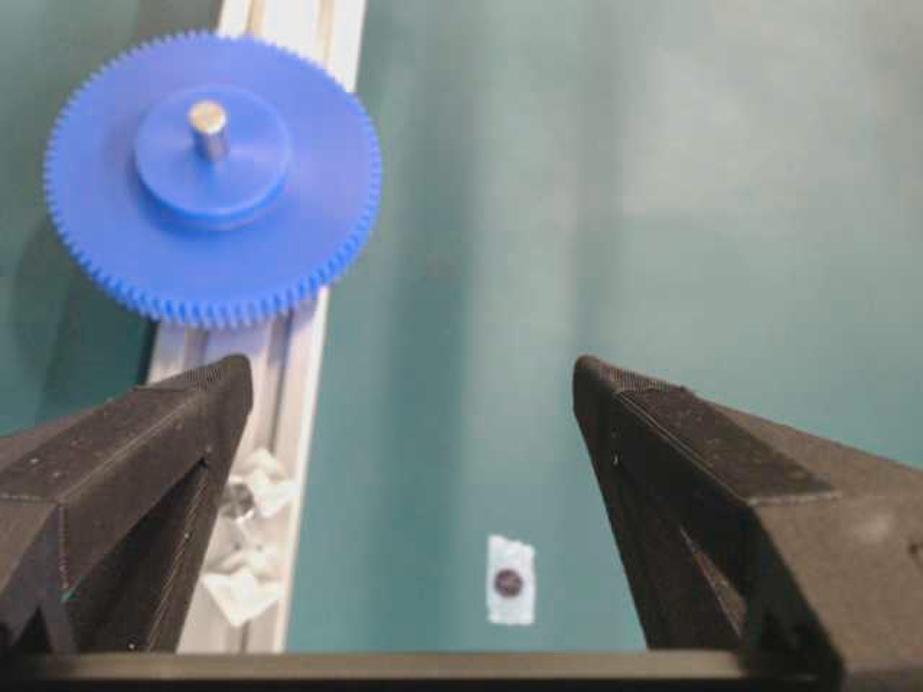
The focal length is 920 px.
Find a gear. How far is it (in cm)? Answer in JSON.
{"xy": [219, 227], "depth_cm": 32.0}
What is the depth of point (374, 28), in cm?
43.9
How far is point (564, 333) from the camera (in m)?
0.39
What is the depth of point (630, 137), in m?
0.44
